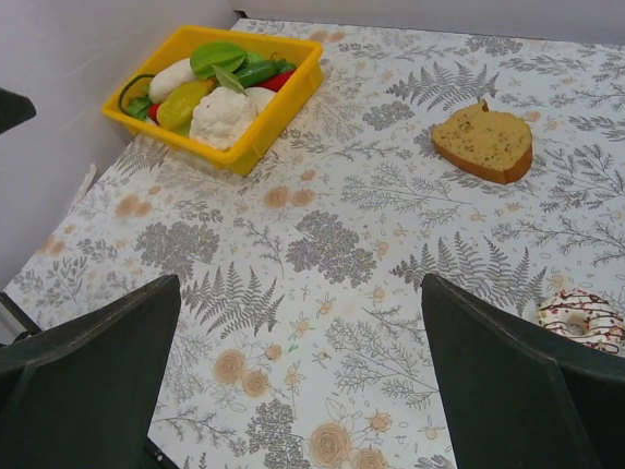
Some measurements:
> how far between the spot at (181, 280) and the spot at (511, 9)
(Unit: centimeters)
Approximately 59.8 cm.
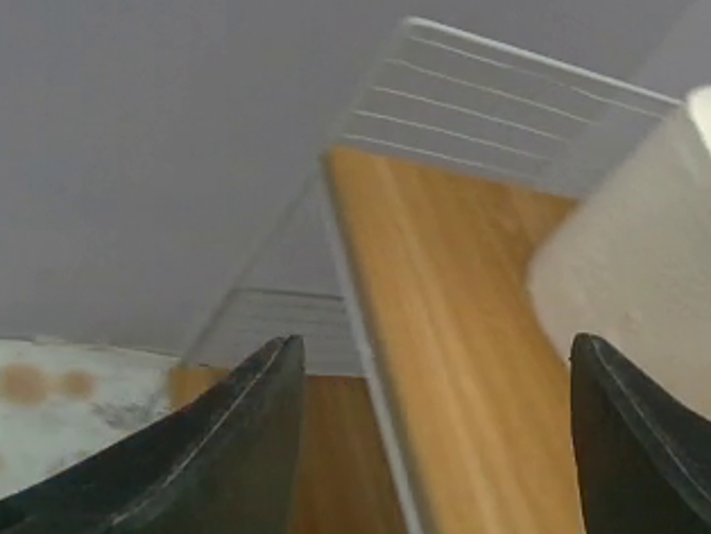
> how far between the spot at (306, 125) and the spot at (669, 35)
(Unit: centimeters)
Approximately 25.4 cm.
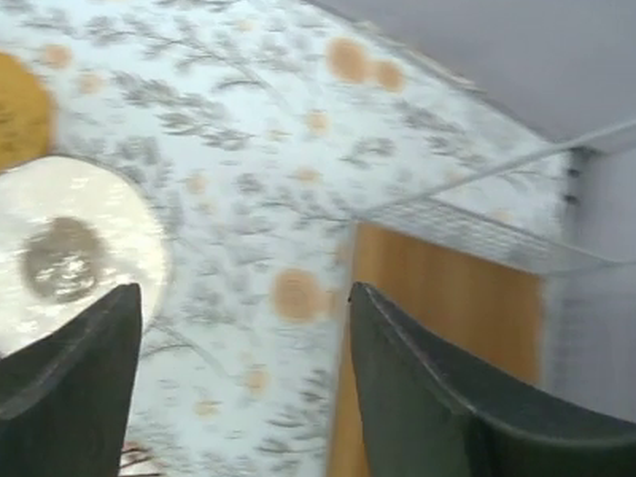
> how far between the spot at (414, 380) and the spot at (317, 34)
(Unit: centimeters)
Approximately 45.2 cm.
